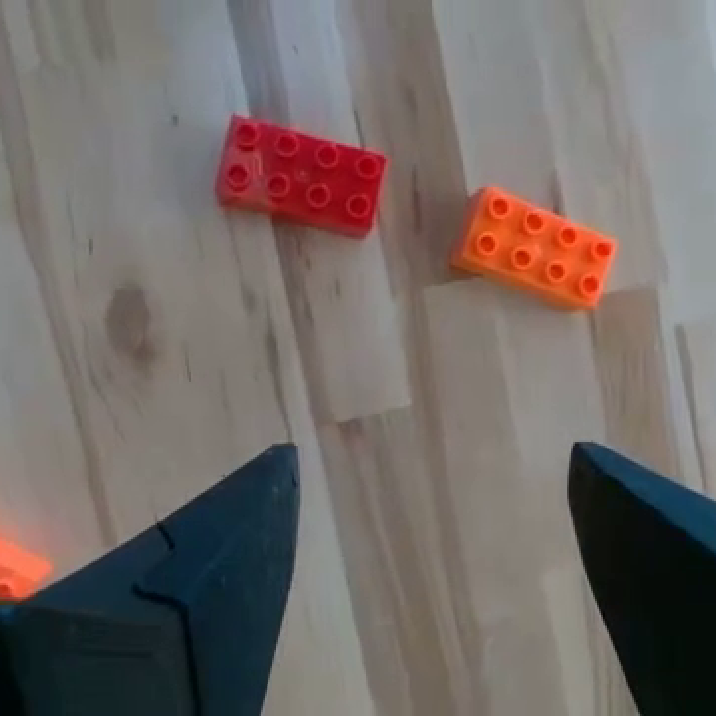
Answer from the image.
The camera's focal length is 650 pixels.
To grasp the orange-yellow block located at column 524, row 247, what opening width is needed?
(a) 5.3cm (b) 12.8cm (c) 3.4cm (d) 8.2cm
(c) 3.4cm
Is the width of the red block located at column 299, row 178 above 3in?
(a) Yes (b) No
(b) No
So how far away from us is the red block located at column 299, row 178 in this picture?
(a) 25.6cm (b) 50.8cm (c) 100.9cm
(a) 25.6cm
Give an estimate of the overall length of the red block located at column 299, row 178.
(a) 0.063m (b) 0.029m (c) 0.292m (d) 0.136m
(a) 0.063m
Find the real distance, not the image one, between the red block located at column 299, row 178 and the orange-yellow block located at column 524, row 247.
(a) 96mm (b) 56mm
(a) 96mm
